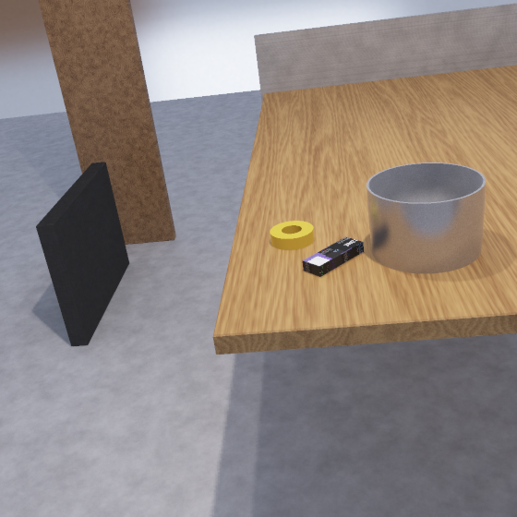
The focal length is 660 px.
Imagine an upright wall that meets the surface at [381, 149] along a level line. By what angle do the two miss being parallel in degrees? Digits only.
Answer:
90
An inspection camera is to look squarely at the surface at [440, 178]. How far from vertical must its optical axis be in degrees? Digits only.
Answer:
89
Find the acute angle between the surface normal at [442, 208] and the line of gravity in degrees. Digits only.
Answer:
90
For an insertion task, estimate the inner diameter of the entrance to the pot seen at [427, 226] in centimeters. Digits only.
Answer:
15.2
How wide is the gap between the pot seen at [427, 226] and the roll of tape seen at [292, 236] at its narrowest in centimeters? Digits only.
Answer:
9.3
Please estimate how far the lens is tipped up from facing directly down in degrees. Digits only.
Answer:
64
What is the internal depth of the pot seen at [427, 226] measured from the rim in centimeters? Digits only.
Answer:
9.9
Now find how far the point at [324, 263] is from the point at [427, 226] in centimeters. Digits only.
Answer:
14.9
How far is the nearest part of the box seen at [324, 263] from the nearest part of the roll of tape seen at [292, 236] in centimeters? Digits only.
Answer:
5.2
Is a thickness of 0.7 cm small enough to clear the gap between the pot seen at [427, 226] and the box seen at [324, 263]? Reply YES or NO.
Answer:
YES.
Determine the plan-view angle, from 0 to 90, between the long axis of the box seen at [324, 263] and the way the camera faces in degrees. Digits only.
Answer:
51
